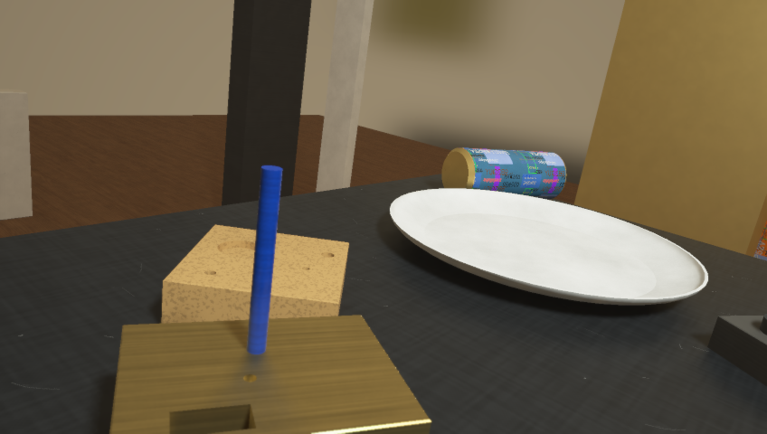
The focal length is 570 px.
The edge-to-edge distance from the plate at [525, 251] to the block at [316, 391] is 13cm.
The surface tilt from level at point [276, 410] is 0°.
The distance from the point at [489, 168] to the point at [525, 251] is 15cm.
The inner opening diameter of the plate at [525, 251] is 23cm.
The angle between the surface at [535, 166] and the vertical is 35°.
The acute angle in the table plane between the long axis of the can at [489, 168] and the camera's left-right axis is 29°.
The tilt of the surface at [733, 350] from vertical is 0°.
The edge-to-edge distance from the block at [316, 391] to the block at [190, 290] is 3cm.
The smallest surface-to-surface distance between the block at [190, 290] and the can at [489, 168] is 24cm.
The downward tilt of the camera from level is 17°.
